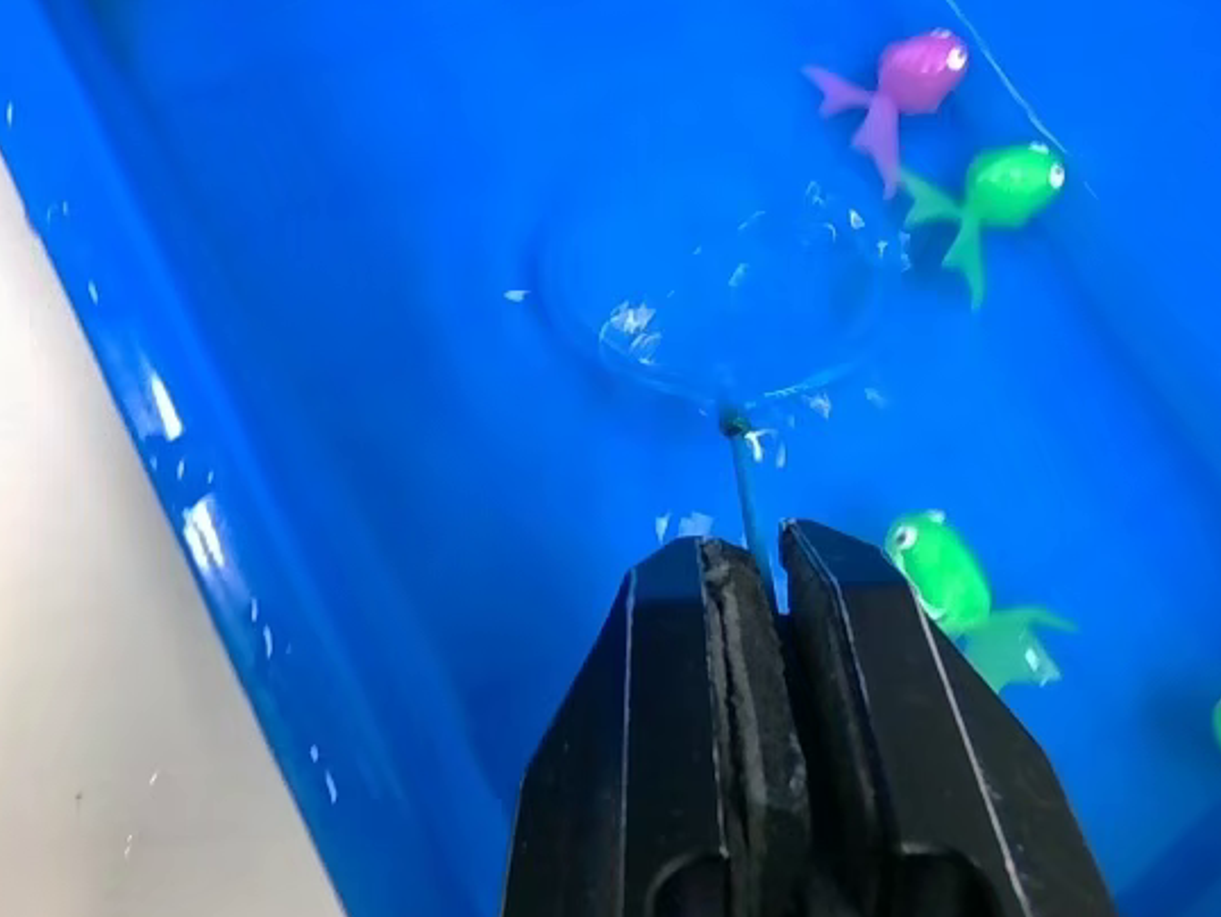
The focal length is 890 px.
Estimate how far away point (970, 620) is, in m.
0.162
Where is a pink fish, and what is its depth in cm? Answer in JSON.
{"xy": [922, 69], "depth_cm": 18.7}
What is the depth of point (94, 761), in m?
0.147
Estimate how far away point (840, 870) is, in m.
0.061
